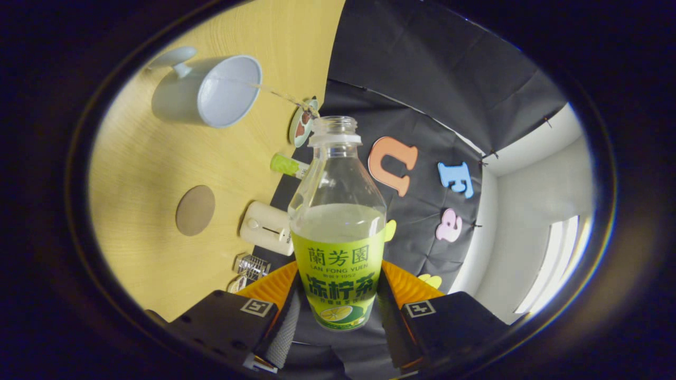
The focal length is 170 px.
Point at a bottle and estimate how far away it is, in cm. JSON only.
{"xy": [336, 206], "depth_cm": 9.4}
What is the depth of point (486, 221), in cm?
104.9
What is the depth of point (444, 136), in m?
0.921
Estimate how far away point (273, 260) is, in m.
0.672
